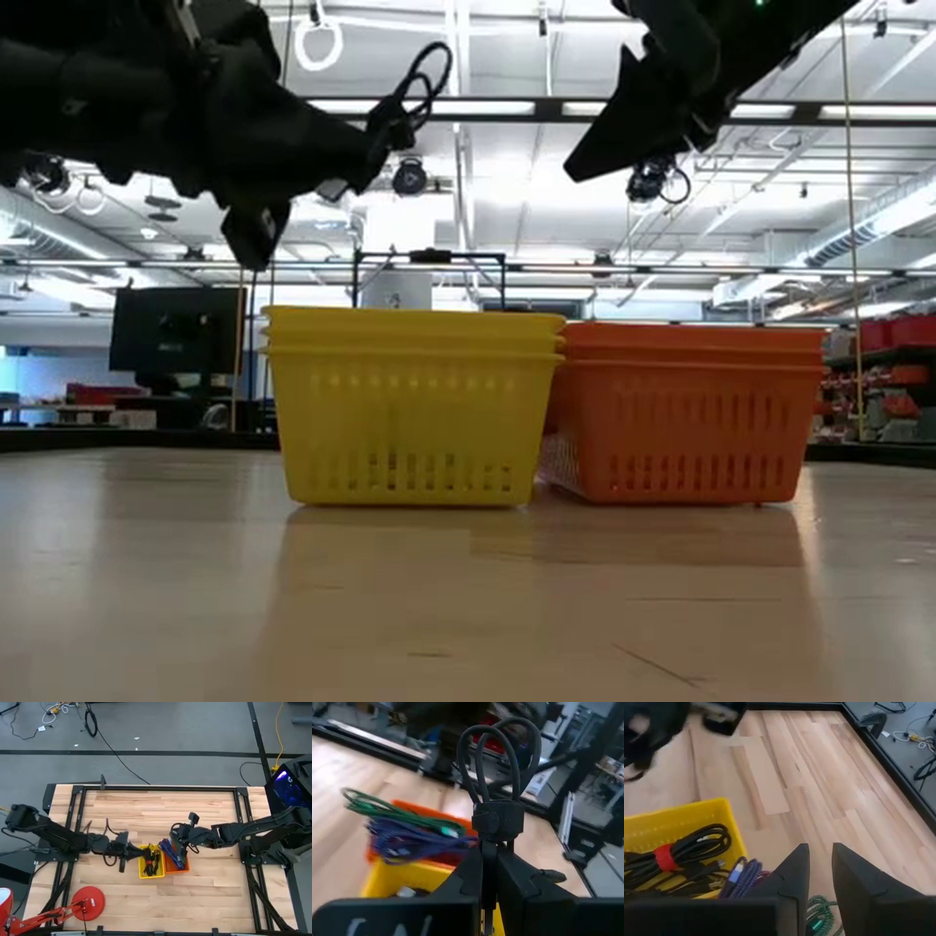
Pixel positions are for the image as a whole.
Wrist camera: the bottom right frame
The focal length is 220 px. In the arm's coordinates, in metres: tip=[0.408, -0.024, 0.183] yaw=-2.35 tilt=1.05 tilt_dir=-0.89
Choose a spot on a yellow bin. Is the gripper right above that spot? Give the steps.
Yellow bin: at (659, 829)
Spot straight below the gripper: (778, 932)
Error right in the image ~ -0.150 m
Error up in the image ~ 0.091 m
Image right, in the arm's axes = (cos(yaw), sin(yaw)) = (cos(-2.35), sin(-2.35)) = (-0.703, -0.711)
Image up, in the arm's axes = (-sin(yaw), cos(yaw)) = (0.711, -0.703)
Move = error right * image right + error up * image up = -0.150 * (-0.703, -0.711) + 0.091 * (0.711, -0.703) = (0.170, 0.043) m
New position = tip + move = (0.408, -0.024) + (0.170, 0.043) = (0.578, 0.019) m
Distance to move = sqrt(0.170**2 + 0.043**2) = 0.175 m
Lined up (within 0.02 m)? 0.175 >= 0.02, so no
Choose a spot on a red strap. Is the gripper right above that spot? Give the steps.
Red strap: at (670, 860)
Spot straight below the gripper: (778, 932)
Error right in the image ~ -0.124 m
Error up in the image ~ 0.053 m
Image right, in the arm's axes = (cos(yaw), sin(yaw)) = (cos(-2.35), sin(-2.35)) = (-0.703, -0.711)
Image up, in the arm's axes = (-sin(yaw), cos(yaw)) = (0.711, -0.703)
Move = error right * image right + error up * image up = -0.124 * (-0.703, -0.711) + 0.053 * (0.711, -0.703) = (0.125, 0.051) m
New position = tip + move = (0.408, -0.024) + (0.125, 0.051) = (0.533, 0.027) m
Distance to move = sqrt(0.125**2 + 0.051**2) = 0.135 m
Lined up (within 0.02 m)? 0.135 >= 0.02, so no
